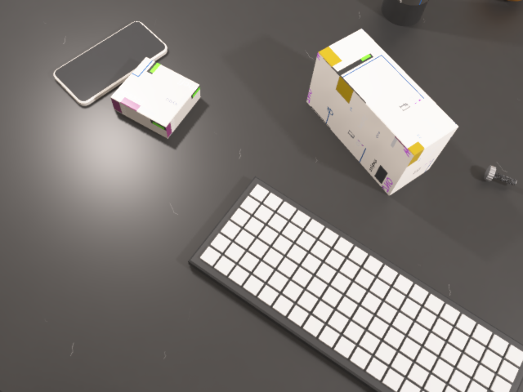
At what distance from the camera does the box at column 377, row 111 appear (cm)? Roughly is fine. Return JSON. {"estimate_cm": 60}
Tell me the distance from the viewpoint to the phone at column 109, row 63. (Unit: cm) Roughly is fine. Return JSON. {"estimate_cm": 72}
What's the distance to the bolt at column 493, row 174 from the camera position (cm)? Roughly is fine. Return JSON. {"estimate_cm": 67}
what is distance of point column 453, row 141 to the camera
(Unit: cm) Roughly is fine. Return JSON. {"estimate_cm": 71}
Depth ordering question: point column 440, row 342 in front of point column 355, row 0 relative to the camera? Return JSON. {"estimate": true}
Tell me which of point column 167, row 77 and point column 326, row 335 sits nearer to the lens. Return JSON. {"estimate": "point column 326, row 335"}
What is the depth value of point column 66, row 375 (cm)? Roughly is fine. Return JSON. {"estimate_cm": 55}
